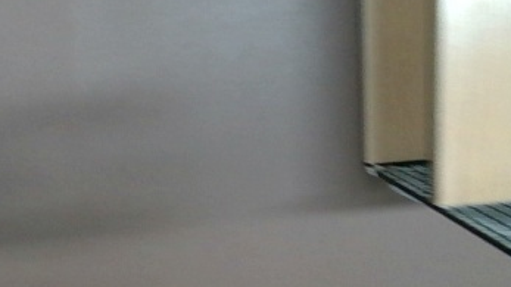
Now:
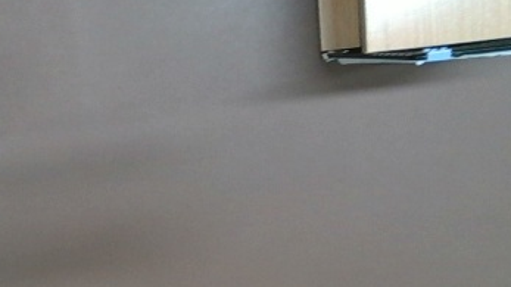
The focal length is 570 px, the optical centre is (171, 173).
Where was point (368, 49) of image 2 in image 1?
[438, 198]
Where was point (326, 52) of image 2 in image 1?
[371, 165]
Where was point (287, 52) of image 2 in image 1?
[324, 159]
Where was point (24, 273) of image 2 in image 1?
out of view
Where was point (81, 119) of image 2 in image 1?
[86, 227]
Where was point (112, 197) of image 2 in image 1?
out of view
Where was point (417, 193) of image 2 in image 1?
out of view
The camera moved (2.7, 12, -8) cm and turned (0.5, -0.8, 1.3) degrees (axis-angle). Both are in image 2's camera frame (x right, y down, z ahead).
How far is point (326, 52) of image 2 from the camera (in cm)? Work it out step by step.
Match in image 1: (371, 165)
Lens distortion: small
With the camera's turn undone = (371, 165) rotated by (-0.5, 0.8, -1.3) degrees = (380, 165)
Disparity in y = 165 - 52 = 113 px
Pixels from centre = 165 - 173 = -8 px
Depth = (focal length * move down - pixels from centre * move ahead) / disparity = (570 * 12 - (-8) * (-8)) / 113 = (6840 - 64) / 113 = 6776 / 113 = 60.0 cm
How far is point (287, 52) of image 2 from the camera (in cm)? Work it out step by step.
Match in image 1: (324, 159)
Lens distortion: small
With the camera's turn undone = (324, 159) rotated by (-0.5, 0.8, -1.3) degrees = (332, 160)
Disparity in y = 160 - 52 = 108 px
Pixels from centre = 160 - 173 = -13 px
Depth = (focal length * move down - pixels from centre * move ahead) / disparity = (570 * 12 - (-13) * (-8)) / 108 = (6840 - 104) / 108 = 6736 / 108 = 62.4 cm
